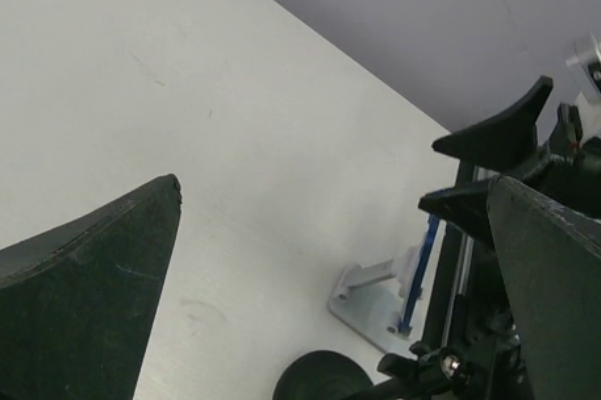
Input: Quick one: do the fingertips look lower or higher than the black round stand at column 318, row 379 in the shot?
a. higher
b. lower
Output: a. higher
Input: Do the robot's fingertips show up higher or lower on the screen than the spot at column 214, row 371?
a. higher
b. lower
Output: a. higher
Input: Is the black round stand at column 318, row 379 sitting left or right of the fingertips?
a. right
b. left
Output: b. left
